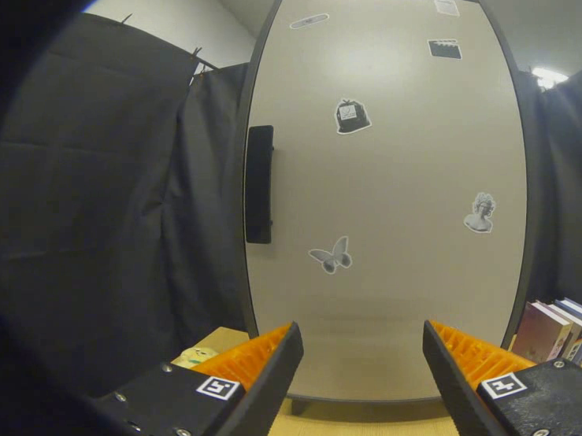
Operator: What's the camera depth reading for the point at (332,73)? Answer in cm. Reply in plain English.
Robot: The point at (332,73) appears at a camera distance of 27.2 centimeters.
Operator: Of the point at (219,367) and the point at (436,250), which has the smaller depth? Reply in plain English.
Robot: Of the point at (219,367) and the point at (436,250), the lower depth value goes to the point at (219,367).
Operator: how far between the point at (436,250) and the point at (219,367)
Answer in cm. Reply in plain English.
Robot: The estimated distance from the point at (219,367) to the point at (436,250) is 25.5 centimeters.
